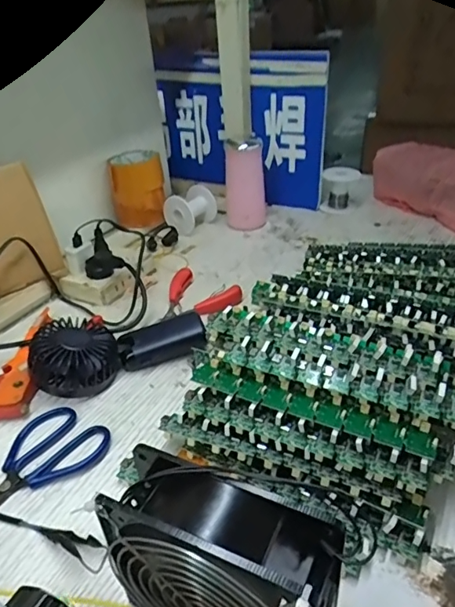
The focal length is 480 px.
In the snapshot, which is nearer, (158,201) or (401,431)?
(401,431)

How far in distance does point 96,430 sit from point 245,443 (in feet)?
0.47

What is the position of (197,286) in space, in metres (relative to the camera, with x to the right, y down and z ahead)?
(-0.040, -0.022, 0.641)

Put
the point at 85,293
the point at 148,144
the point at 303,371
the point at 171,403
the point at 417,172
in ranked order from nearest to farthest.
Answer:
the point at 303,371, the point at 171,403, the point at 85,293, the point at 417,172, the point at 148,144

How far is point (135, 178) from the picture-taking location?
28.84 inches

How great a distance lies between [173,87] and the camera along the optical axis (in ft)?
2.67

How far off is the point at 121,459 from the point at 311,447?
164 millimetres

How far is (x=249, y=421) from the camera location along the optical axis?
388mm

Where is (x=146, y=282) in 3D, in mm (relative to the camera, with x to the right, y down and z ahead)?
(-109, -28, 649)

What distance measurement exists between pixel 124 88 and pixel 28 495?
61.6cm

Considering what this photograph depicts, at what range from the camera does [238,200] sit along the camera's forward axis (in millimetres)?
754

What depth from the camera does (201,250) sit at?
724 millimetres

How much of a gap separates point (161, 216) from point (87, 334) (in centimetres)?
33.6

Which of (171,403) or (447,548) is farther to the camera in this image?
(171,403)

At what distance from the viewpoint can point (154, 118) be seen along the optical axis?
2.745ft

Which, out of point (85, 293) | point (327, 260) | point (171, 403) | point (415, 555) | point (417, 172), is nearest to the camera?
point (415, 555)

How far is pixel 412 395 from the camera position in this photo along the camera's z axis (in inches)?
13.98

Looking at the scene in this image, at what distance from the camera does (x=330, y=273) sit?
1.700 feet

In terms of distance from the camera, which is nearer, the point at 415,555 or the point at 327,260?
the point at 415,555

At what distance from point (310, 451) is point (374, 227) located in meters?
0.47

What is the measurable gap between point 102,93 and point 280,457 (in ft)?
2.03

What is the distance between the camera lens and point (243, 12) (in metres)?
0.67

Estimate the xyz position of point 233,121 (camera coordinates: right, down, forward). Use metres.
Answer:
(0.009, -0.287, 0.762)
